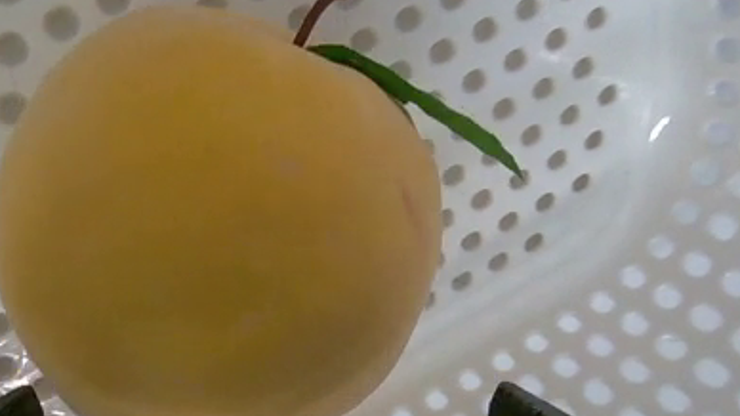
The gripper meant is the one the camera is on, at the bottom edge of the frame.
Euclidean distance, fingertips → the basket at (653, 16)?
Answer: 142 millimetres
